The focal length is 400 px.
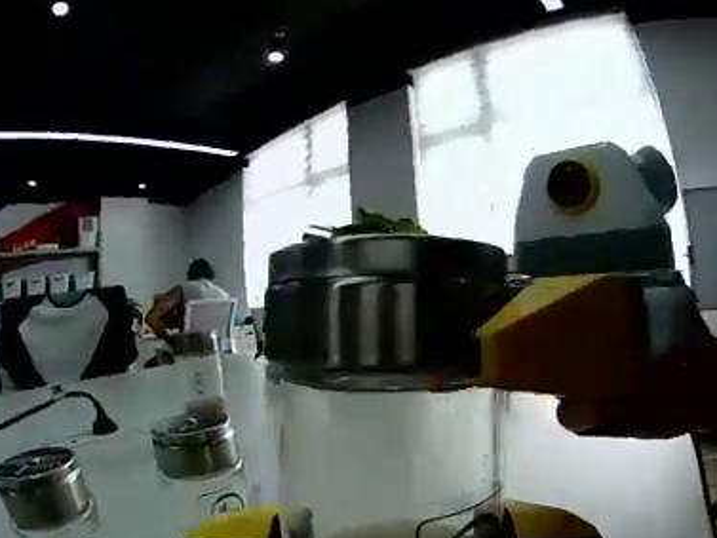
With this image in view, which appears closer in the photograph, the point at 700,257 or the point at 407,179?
the point at 700,257

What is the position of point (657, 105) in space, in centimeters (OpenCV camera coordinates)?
(166.6, -104.2, 170.5)

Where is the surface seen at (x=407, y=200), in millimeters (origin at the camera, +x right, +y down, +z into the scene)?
(346, -496, 2837)

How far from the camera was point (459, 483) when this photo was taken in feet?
0.242

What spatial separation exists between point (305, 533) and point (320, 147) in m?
3.760

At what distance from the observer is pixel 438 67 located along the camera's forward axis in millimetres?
2743

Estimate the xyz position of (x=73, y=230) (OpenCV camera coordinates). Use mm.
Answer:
(-3552, -623, 4058)

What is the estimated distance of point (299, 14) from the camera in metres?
2.411

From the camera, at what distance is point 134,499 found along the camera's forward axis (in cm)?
24.5

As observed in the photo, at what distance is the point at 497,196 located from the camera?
2.426m

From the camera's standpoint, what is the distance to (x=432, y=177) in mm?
2764

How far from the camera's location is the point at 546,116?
2193mm

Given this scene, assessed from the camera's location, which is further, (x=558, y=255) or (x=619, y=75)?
(x=619, y=75)

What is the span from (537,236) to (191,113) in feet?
13.691

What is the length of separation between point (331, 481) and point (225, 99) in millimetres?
3980

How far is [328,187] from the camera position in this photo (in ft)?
11.544

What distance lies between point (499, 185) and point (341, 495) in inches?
101.41

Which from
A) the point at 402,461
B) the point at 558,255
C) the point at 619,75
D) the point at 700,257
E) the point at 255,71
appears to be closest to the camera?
the point at 402,461

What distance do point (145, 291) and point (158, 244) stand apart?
2.218ft

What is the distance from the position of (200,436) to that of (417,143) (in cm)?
289.6

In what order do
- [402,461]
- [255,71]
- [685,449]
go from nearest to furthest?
1. [402,461]
2. [685,449]
3. [255,71]

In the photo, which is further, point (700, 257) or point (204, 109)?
point (204, 109)

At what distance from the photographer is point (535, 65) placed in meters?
2.236
